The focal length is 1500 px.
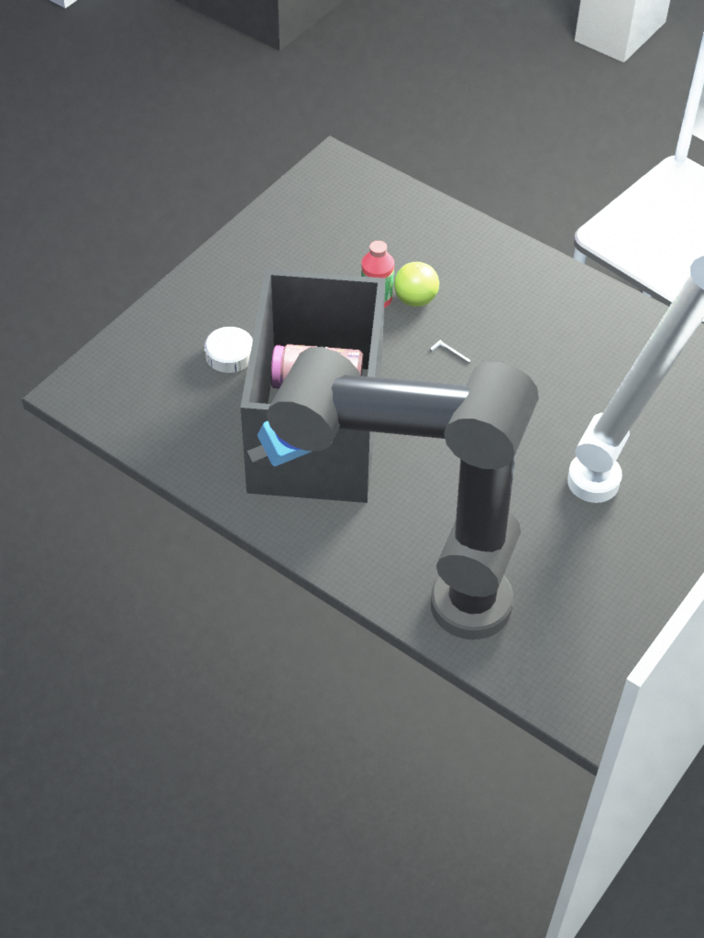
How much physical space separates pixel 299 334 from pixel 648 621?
2.515 feet

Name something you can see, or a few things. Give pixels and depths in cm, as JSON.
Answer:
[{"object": "can", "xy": [228, 349], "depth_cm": 262.8}]

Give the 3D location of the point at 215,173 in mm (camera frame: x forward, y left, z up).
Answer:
(4259, 385, 837)

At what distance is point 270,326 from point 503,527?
2.046 ft

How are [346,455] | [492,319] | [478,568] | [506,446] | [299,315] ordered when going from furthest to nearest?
1. [492,319]
2. [299,315]
3. [346,455]
4. [478,568]
5. [506,446]

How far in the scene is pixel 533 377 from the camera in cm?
264.3

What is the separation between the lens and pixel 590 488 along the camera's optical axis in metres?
2.452

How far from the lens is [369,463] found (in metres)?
2.440

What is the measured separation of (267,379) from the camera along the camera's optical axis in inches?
100.50

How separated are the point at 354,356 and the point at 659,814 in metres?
1.262

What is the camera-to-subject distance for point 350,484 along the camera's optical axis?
2435 mm

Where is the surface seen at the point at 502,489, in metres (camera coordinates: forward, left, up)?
(2.065, -0.207, -0.028)

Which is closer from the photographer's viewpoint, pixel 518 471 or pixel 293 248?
pixel 518 471

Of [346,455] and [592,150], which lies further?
[592,150]

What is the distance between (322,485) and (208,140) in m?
2.168

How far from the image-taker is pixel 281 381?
2449 mm

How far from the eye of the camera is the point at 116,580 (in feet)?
11.201

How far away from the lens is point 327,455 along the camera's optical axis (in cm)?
238.2
